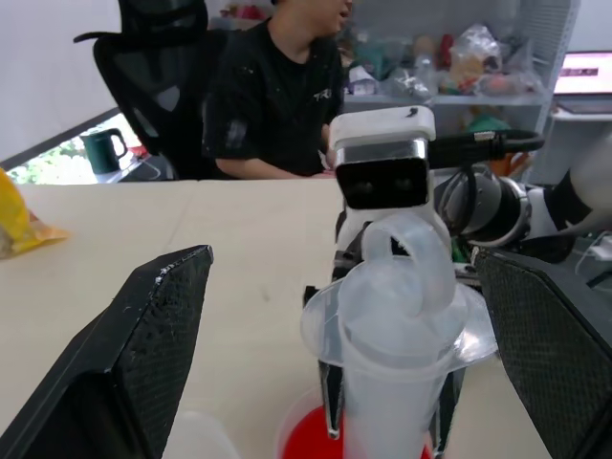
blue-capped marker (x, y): Blue-capped marker not visible.
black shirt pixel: (278, 90)
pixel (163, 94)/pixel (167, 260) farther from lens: Pixel (163, 94).
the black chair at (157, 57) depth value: 1.005 metres.
